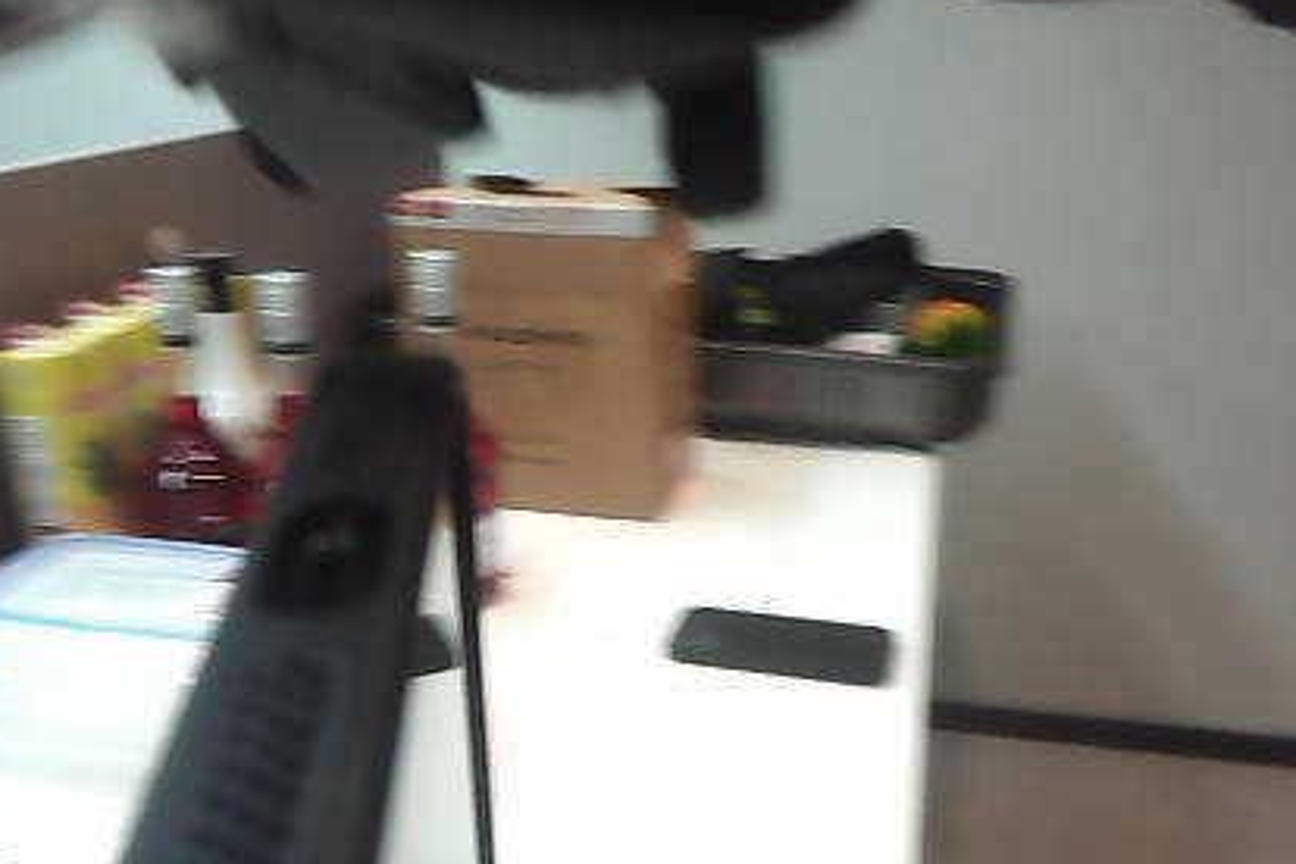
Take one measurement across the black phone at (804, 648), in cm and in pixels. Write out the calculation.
True size ≈ 15.3 cm
Endpoints: (675, 633), (886, 658)
Size in pixels = √((886 - 675)² + (658 - 633)²) = 212 px
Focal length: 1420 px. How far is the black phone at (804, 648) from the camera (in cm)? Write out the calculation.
Depth = focal length × true size / size in pixels = 1420 × 15.3 / 212 = 102.5 cm
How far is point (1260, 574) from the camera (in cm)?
211.5
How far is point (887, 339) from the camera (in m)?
1.57
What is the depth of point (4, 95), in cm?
247.8
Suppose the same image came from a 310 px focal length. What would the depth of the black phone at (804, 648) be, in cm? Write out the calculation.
Depth = focal length × true size / size in pixels = 310 × 15.3 / 212 = 22.4 cm
